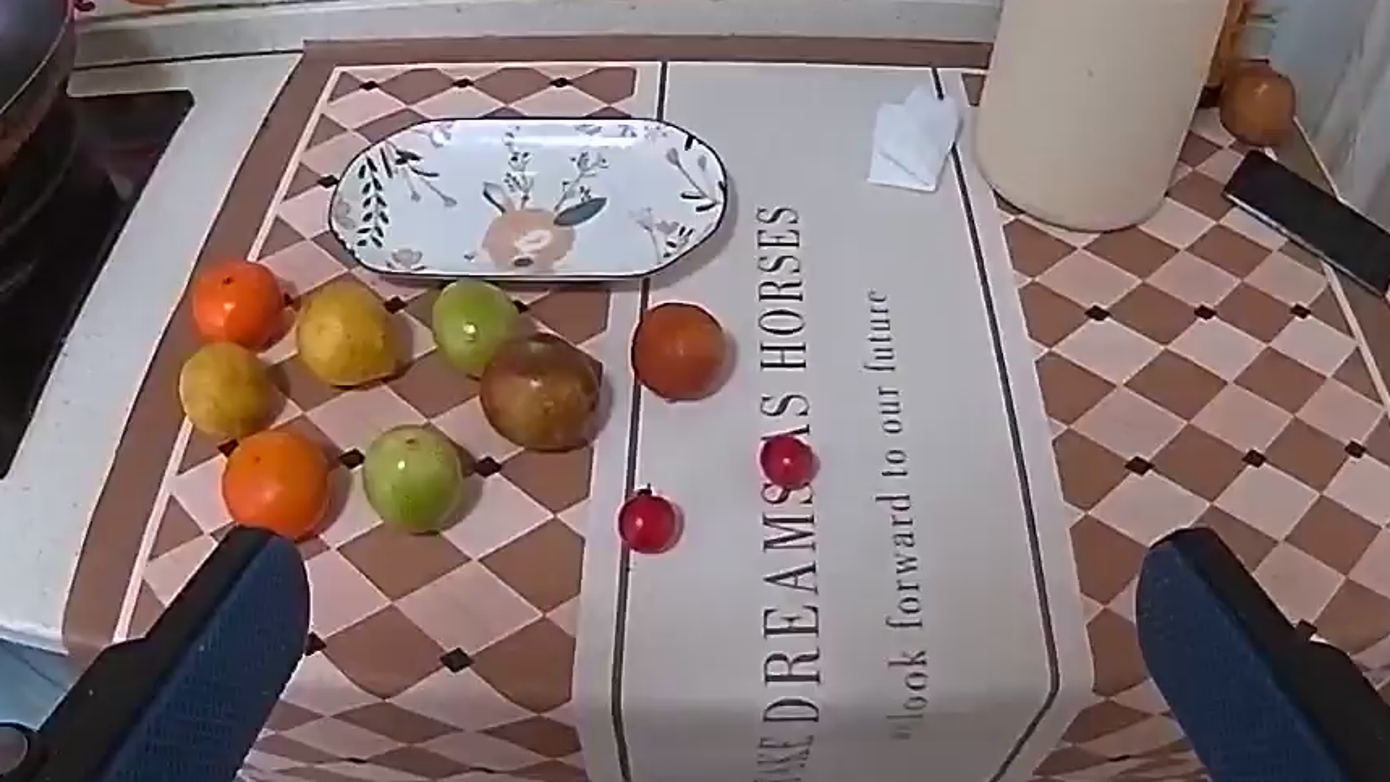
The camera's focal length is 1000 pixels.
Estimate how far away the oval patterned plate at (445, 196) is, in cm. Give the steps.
True size: about 28.0 cm
Opposite edges: (332, 199), (725, 199)
Apparent size = 725 - 332 = 393 px
Depth = focal length * true size / apparent size = 1000 * 28.0 / 393 = 71.2 cm
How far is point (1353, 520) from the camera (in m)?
0.518
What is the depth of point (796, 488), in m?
0.549
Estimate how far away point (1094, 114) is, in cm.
62.4
